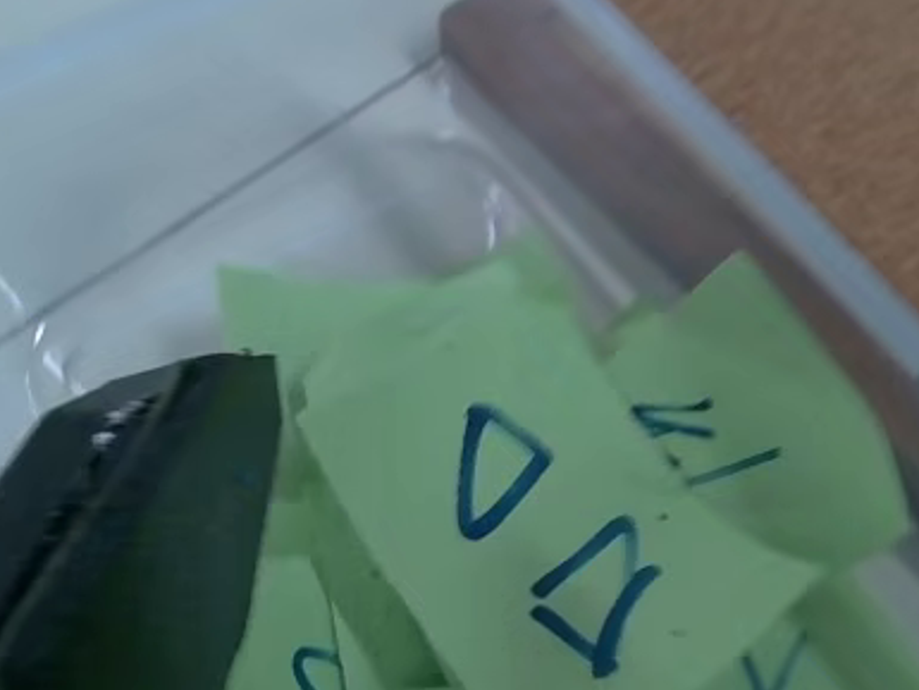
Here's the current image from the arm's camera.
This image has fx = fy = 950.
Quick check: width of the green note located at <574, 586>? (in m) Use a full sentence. Side to side, the width of the green note located at <574, 586> is about 0.048 meters.
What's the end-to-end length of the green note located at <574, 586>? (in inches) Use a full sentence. From one end to the other, the green note located at <574, 586> is roughly 2.9 inches.
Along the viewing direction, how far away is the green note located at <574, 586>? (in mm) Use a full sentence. Looking through the camera, the green note located at <574, 586> is about 148 millimeters away.
